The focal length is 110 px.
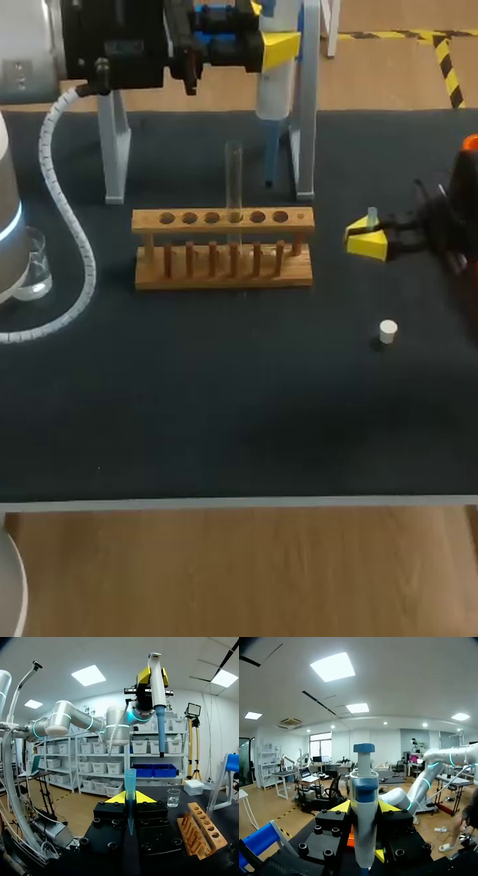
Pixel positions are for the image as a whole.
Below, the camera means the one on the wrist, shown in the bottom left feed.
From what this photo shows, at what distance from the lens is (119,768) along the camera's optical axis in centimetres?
209.3

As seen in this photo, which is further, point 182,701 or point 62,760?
point 62,760

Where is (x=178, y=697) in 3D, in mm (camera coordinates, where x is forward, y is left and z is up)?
(2064, -1442, 1503)

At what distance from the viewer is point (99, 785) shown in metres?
2.16

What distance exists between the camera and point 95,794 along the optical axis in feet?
7.79

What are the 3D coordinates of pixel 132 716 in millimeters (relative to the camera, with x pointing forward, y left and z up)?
(426, -53, 168)

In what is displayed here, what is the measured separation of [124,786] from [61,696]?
307.7 cm

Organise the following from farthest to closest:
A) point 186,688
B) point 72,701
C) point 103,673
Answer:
point 72,701 > point 186,688 > point 103,673

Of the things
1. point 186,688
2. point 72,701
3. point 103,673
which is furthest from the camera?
point 72,701

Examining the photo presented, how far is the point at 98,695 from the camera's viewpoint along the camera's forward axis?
8.766 ft

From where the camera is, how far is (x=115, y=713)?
15.87 inches

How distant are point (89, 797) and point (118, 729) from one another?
215.8 centimetres

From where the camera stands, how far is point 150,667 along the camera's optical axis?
0.15 metres

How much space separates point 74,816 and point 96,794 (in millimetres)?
975

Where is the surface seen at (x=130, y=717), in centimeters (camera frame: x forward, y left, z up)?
(42.9, -4.5, 16.7)

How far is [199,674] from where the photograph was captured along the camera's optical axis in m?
1.21

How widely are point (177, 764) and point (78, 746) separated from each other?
8.189ft

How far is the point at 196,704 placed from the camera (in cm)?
193.8

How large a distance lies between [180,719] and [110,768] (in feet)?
5.45

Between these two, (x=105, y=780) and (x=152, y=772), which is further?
(x=105, y=780)

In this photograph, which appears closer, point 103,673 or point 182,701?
point 103,673

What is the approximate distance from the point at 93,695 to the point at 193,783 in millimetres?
3146

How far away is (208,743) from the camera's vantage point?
1.93 m
